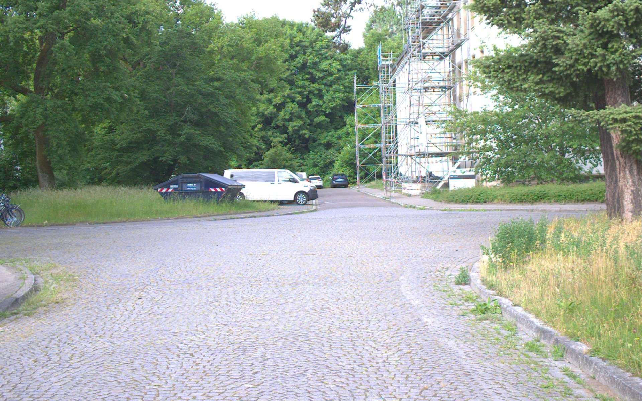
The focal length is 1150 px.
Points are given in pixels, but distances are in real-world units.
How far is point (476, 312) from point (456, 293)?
178 cm

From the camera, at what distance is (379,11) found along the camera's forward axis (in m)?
23.2

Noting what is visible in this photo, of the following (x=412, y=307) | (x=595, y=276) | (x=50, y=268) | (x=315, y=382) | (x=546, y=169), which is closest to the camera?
(x=315, y=382)

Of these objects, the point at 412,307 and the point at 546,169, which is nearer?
the point at 412,307

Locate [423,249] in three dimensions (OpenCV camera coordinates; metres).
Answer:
(2.05, 1.04, 22.52)

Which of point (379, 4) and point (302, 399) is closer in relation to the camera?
point (302, 399)

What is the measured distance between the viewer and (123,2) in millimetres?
67417

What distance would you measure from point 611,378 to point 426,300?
18.9 ft

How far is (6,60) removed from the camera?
204 ft

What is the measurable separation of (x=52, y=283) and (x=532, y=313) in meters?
9.32

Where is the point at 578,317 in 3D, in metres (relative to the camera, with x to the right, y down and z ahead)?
(2.46, 1.14, 10.85)

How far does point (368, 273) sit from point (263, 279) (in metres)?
1.69

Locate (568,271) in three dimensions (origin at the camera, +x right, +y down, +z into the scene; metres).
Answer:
(2.93, 0.87, 13.40)

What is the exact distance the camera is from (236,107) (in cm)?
7728

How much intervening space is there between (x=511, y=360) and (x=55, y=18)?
5312 centimetres

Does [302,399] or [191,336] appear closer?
[302,399]

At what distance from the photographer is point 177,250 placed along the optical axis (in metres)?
24.5

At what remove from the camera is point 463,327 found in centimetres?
1162

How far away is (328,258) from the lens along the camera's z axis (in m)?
20.7

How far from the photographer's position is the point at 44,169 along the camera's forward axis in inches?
2890

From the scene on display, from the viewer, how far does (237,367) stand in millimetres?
9184

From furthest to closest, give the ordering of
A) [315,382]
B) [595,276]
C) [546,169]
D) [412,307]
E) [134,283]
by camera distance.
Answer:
[546,169], [134,283], [412,307], [595,276], [315,382]

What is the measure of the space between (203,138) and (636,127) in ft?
198
